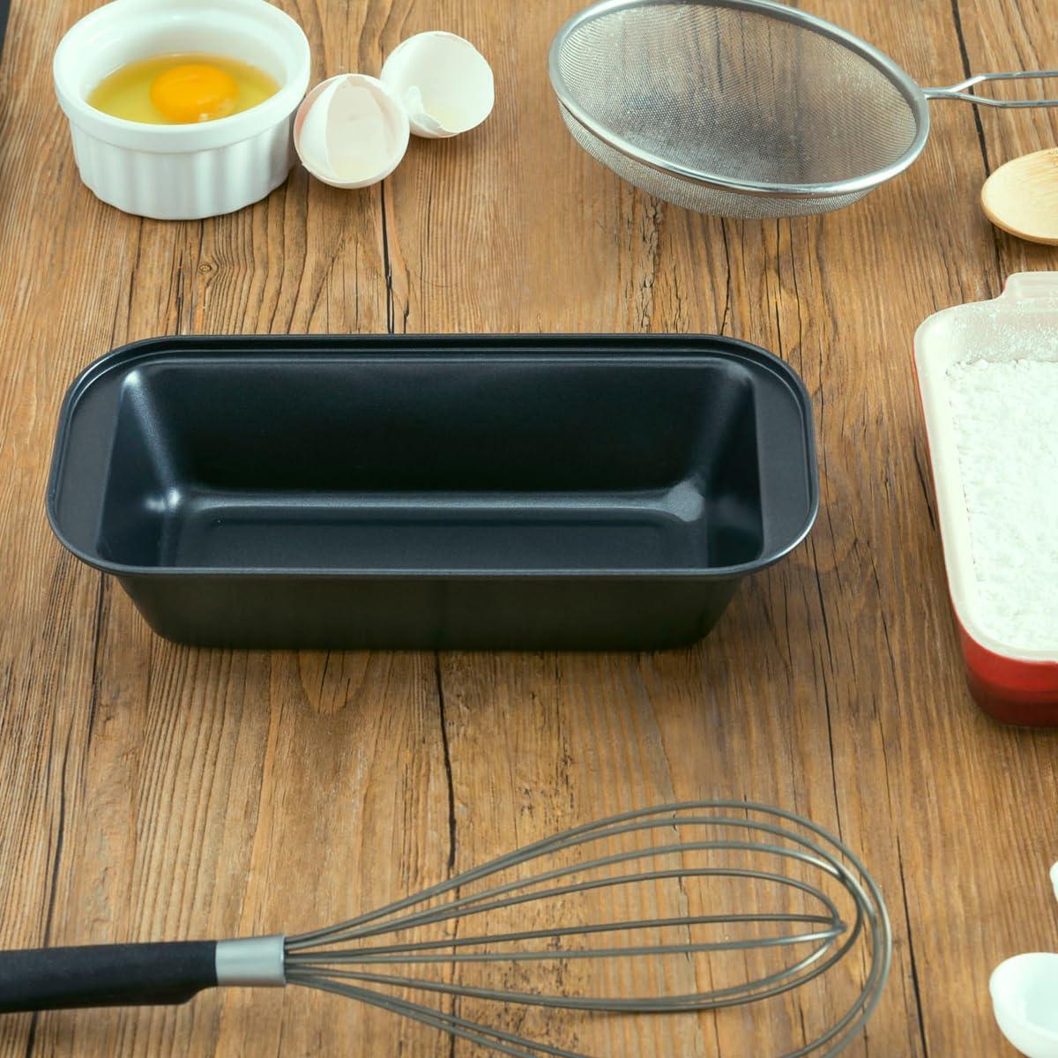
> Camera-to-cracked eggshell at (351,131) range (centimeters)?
75.0 centimetres
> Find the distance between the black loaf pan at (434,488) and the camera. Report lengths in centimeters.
68.2 centimetres
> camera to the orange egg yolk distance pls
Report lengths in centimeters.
73.0 centimetres
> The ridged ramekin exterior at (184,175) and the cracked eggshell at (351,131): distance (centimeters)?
6.8 centimetres
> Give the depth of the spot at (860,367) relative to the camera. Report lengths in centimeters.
71.3 centimetres
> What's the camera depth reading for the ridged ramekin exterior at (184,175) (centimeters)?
72.4 centimetres
